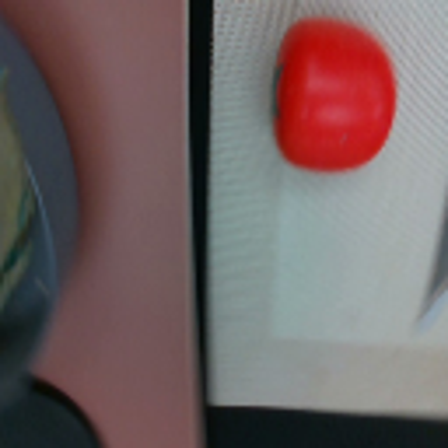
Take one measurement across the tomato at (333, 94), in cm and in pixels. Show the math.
Real span ≈ 5.2 cm
Endpoints: (278, 94), (393, 94)
Apparent span = 393 − 278 = 115 px
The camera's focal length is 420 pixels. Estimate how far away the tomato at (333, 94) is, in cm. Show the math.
Depth = focal length × real span ÷ apparent span = 420 × 5.2 ÷ 115 = 19.0 cm
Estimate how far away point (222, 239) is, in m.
0.245
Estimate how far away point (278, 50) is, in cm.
21.3
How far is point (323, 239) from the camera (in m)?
0.249
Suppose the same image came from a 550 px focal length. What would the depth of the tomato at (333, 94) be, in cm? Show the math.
Depth = focal length × real span ÷ apparent span = 550 × 5.2 ÷ 115 = 24.9 cm
